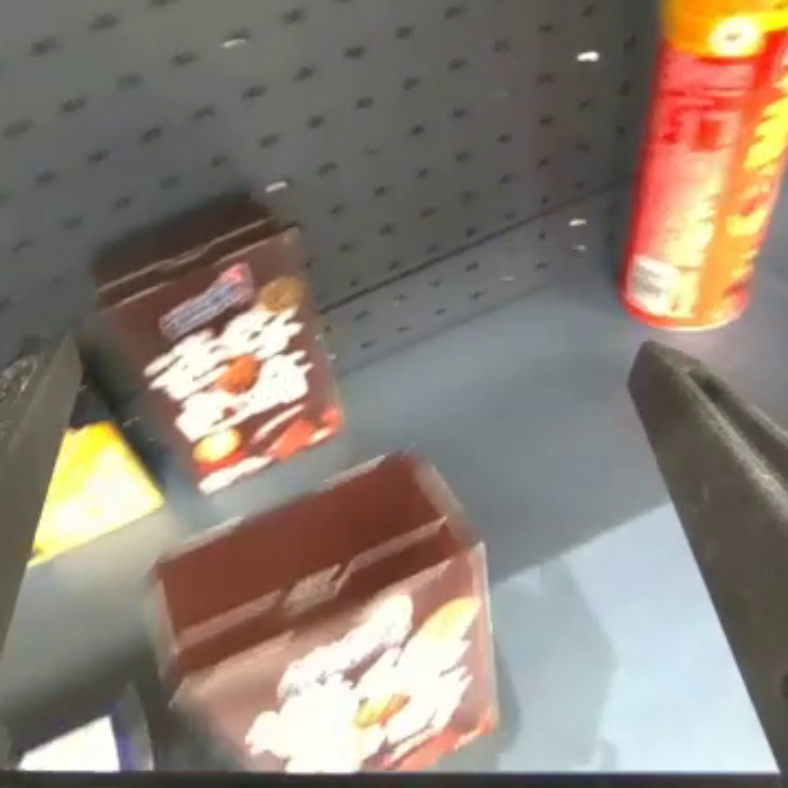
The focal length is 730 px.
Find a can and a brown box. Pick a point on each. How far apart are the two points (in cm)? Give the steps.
Can: pixel (743, 44), depth: about 30.1 cm
Brown box: pixel (202, 285), depth: about 31.9 cm
Difference in the image plane: about 24.7 cm
Depth difference = 31.9 - 30.1 = 1.8 cm
Total distance = sqrt(difference in the image plane^2 + depth difference^2) = sqrt(24.7^2 + 1.8^2) = 24.8 cm
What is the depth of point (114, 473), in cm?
37.8
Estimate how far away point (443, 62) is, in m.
0.35
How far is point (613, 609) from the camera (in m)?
0.32
